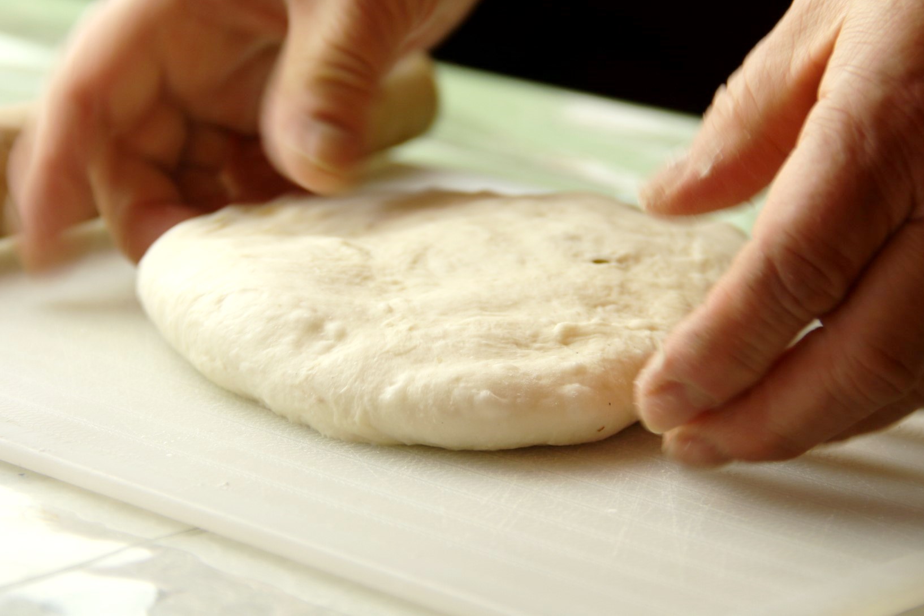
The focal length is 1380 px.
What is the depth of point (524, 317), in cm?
34.8
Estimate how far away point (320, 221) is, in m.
0.414
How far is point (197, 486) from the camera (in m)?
0.307
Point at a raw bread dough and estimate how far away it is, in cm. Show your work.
Pixel: (432, 309)
Endpoints: (142, 305), (690, 309)
Span in the image = √((690 - 142)² + (309 - 305)²) = 548 px
Real span ≈ 14.0 cm
Distance = focal length × real span / span in the image = 1380 × 14.0 / 548 = 35.3 cm
